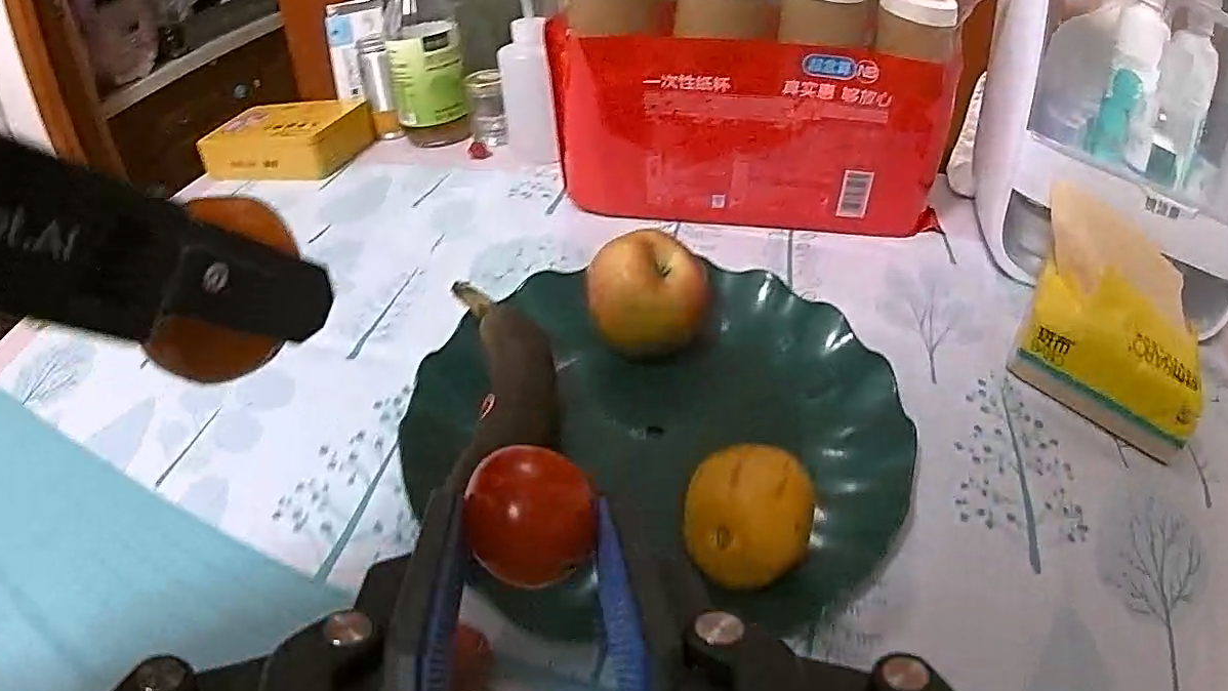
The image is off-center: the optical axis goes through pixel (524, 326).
1. Relative to the camera, what is the 3D location of the dark banana? Give three values in inches along the axes x right, y up, z backward.
(-0.1, -0.5, -11.6)
2. pos of the apple relative to cam, x right, y up, z backward, in inches
(2.2, 1.0, -11.9)
